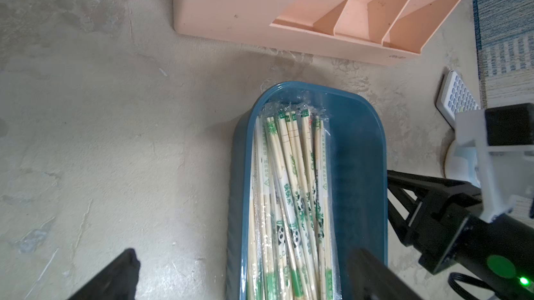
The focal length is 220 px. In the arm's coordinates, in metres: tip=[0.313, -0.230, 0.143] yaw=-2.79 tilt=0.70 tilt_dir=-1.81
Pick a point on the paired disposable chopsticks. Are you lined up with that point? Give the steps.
Paired disposable chopsticks: at (292, 204)
Where the gripper would land if lowered vertically: (192, 206)
Error right in the image ≈ 0.099 m
Error up in the image ≈ -0.002 m
Image right, in the arm's axes = (cos(yaw), sin(yaw)) = (cos(-2.79), sin(-2.79)) = (-0.939, -0.344)
Image up, in the arm's axes = (-sin(yaw), cos(yaw)) = (0.344, -0.939)
Move = error right × image right + error up × image up = 0.099 × (-0.939, -0.344) + (-0.002) × (0.344, -0.939) = (-0.094, -0.032) m
Target = tip + move = (0.313, -0.230) + (-0.094, -0.032) = (0.219, -0.262) m
Distance to move = √((-0.094)² + (-0.032)²) = 0.099 m
Lined up (within 0.02 m)? 0.099 ≥ 0.02, so no
